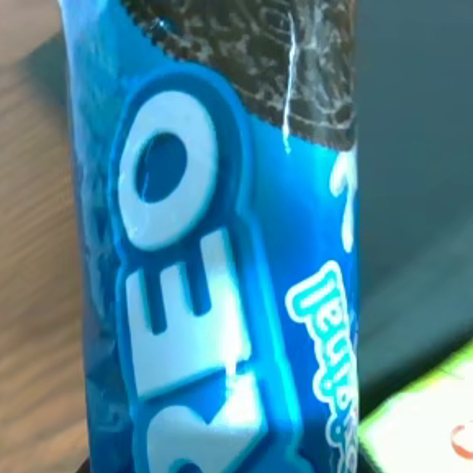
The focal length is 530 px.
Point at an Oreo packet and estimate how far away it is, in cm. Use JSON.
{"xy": [213, 81], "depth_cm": 6.0}
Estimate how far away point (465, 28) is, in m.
0.225
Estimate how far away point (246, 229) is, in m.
0.061
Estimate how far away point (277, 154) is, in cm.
6.1
